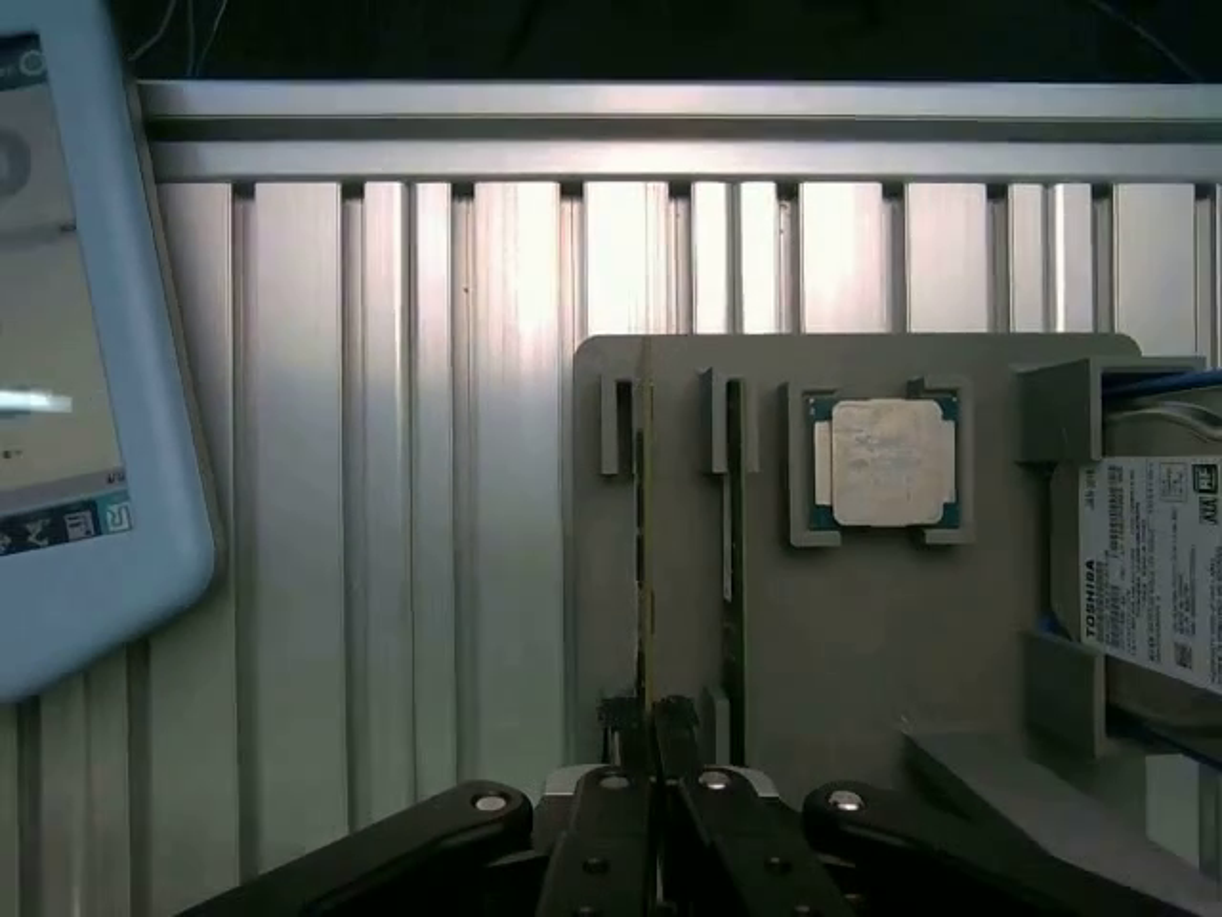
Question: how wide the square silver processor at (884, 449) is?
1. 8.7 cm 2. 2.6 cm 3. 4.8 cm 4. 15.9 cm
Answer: 3

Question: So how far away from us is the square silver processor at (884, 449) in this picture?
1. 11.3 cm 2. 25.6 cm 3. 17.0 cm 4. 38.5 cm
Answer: 2

